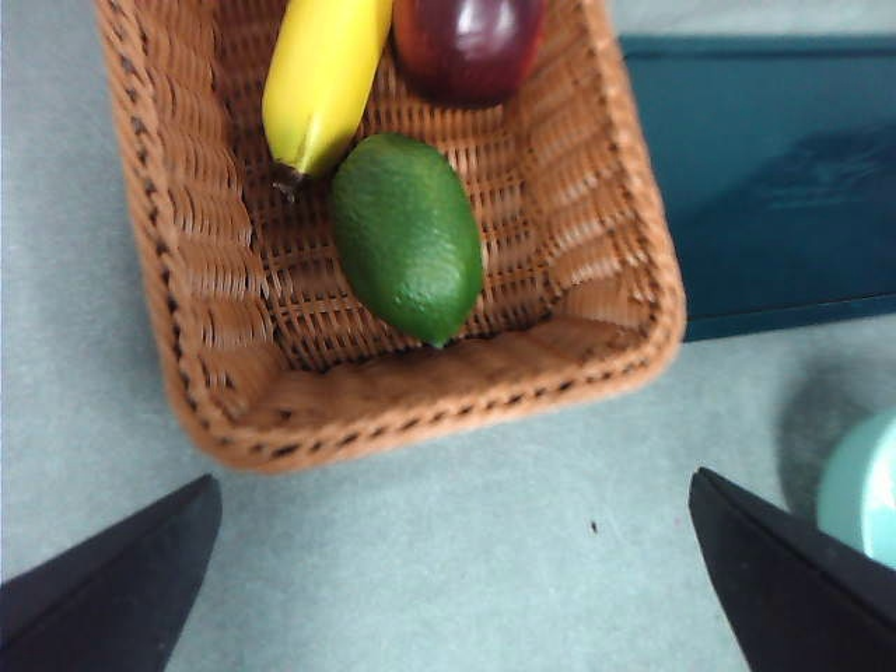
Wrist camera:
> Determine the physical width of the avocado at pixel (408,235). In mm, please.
57 millimeters
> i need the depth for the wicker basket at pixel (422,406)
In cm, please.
22.8 centimeters
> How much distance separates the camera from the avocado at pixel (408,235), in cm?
24.1 centimeters
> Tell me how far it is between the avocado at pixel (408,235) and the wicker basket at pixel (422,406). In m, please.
0.065 meters
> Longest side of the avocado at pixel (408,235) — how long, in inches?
3.5 inches
